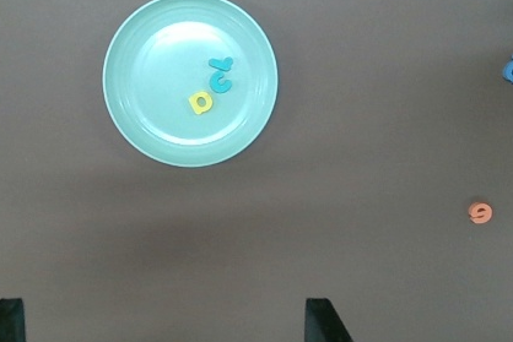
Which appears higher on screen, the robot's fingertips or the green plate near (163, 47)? the green plate near (163, 47)
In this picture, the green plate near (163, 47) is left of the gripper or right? left
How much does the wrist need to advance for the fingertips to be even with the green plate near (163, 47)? about 15.7in
